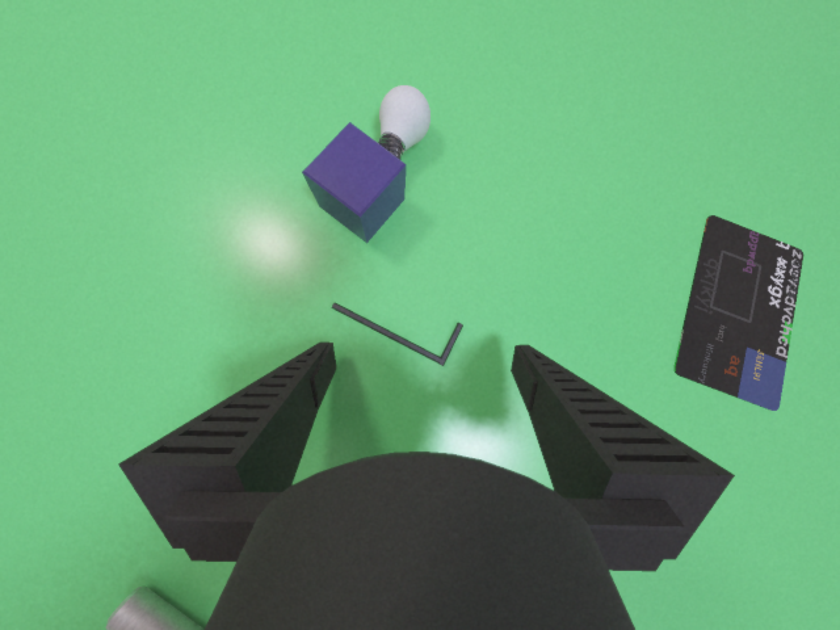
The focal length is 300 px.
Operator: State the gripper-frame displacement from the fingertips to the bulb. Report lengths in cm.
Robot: left by 0.9 centimetres / up by 8.7 centimetres / forward by 4.9 centimetres
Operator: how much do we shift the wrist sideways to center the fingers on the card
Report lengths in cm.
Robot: right by 15.6 centimetres
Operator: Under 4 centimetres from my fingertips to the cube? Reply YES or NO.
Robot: NO
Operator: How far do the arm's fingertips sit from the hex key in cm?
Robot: around 1.5 centimetres
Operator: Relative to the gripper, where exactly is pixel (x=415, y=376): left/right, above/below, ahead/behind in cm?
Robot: left by 0.4 centimetres / down by 1.4 centimetres / forward by 0.5 centimetres
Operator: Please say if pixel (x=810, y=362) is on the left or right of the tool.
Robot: right
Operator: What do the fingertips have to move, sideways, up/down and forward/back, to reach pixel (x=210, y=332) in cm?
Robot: left by 9.1 centimetres / up by 0.5 centimetres / forward by 0.9 centimetres
